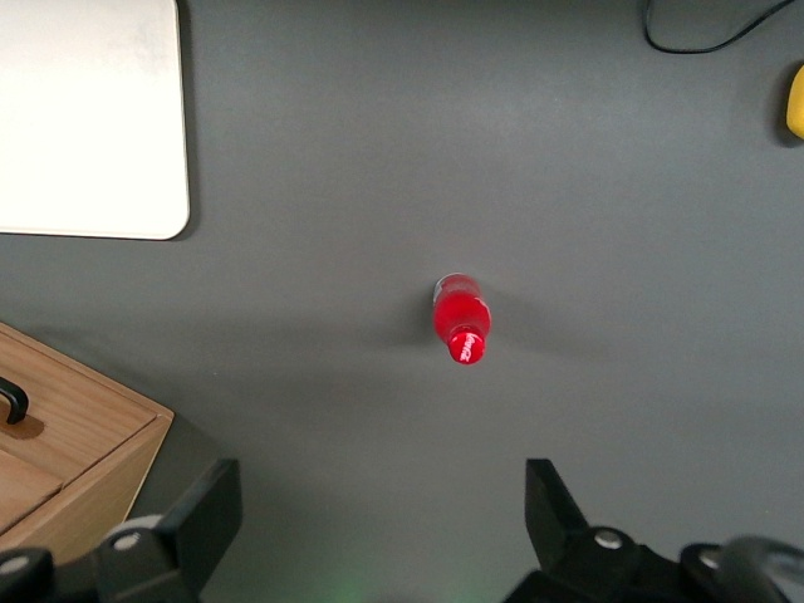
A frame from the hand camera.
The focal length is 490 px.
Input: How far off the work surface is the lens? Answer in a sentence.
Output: The camera is at 21.4 inches.
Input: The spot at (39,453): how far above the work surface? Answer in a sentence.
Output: Its height is 6.0 inches.
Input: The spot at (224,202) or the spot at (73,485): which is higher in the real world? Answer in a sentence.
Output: It's the spot at (73,485).
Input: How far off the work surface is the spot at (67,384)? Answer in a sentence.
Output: Its height is 1.7 inches.
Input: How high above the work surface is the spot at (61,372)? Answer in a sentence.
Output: Its height is 1.2 inches.
